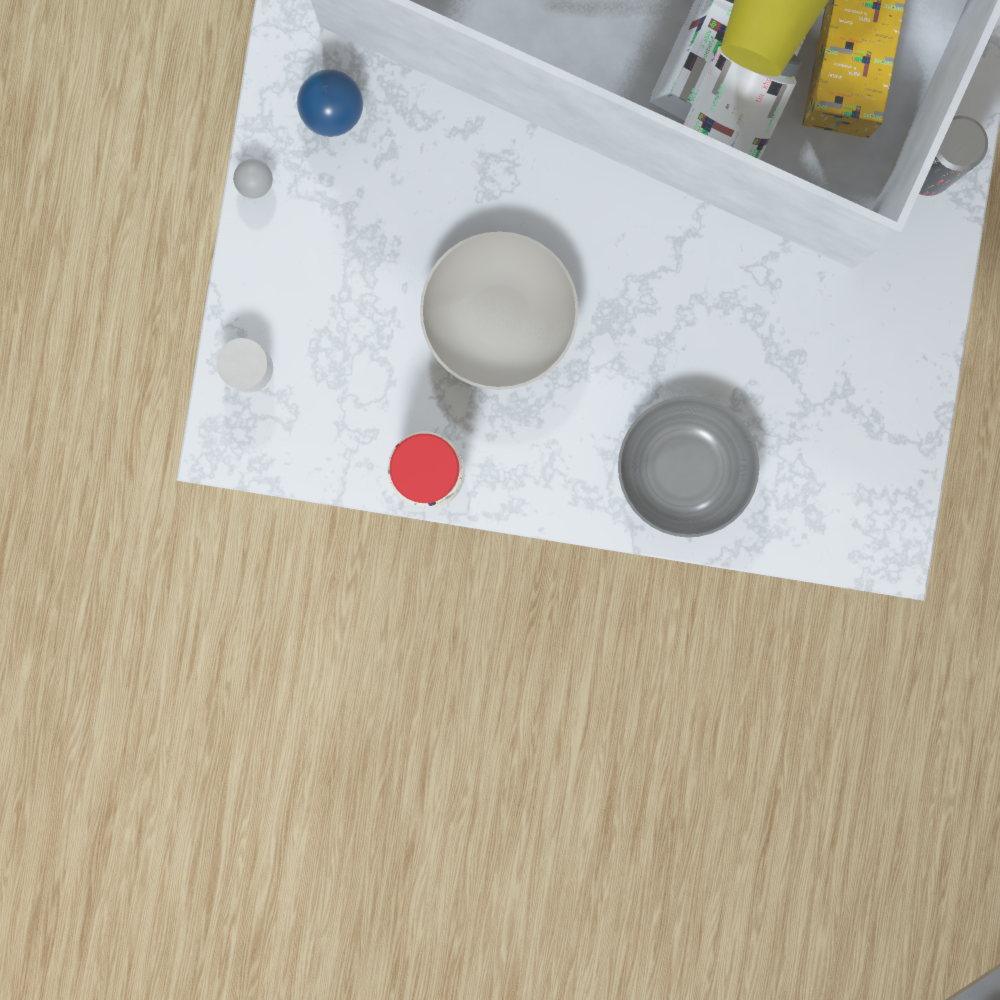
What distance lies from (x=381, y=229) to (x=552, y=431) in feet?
0.889

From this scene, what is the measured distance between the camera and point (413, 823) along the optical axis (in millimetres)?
2722

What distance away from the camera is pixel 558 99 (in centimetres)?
168.1

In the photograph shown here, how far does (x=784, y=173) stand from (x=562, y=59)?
0.332m

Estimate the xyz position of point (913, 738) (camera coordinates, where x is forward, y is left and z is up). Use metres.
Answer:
(2.724, -0.634, -0.366)

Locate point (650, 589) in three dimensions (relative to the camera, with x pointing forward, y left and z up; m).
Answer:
(2.728, -0.231, -0.137)

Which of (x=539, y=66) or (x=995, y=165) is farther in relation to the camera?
(x=995, y=165)

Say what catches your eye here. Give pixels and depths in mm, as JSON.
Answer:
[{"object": "cylinder", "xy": [244, 365], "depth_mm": 1768}, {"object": "bowl", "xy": [688, 466], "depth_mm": 1812}]

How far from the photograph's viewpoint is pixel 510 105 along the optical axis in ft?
5.871

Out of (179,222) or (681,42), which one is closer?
(681,42)

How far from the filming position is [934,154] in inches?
63.02

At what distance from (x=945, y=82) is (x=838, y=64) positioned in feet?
0.358

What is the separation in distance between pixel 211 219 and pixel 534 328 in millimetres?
1073

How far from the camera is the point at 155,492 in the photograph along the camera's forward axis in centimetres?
273.1

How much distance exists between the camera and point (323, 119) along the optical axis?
69.44 inches

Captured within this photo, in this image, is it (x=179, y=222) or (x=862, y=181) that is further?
(x=179, y=222)

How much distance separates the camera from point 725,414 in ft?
5.854

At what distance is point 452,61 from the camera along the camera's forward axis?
67.71 inches
